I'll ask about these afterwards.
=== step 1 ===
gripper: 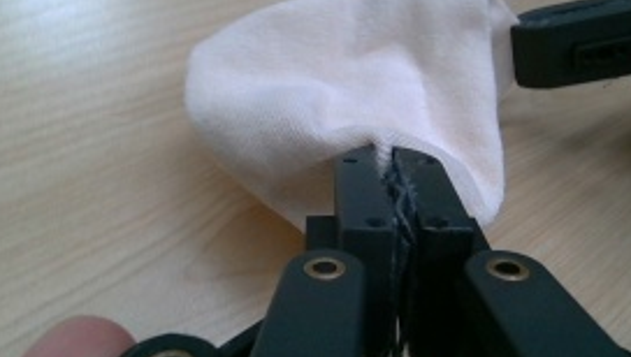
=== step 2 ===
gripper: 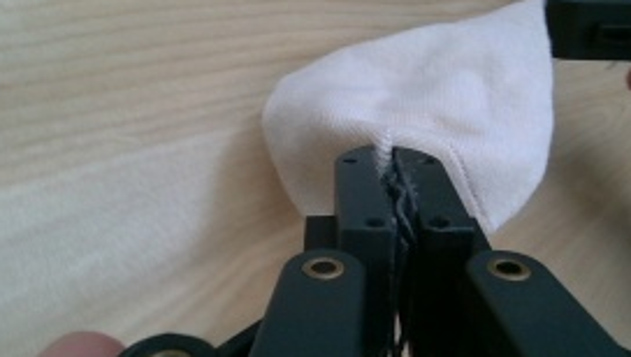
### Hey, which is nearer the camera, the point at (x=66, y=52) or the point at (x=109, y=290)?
The point at (x=109, y=290) is nearer the lens.

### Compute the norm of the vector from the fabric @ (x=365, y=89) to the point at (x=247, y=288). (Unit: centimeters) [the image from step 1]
They're about 6.2 centimetres apart.

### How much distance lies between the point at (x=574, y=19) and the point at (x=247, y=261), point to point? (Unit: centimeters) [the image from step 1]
I get 13.2 centimetres.

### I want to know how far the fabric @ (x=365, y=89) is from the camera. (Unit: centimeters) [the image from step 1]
The fabric @ (x=365, y=89) sits about 11.8 centimetres away.

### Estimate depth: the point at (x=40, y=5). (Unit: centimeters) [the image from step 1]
Somewhere near 18.0 centimetres.

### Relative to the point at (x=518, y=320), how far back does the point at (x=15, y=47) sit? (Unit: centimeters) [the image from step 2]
About 7.3 centimetres further away.

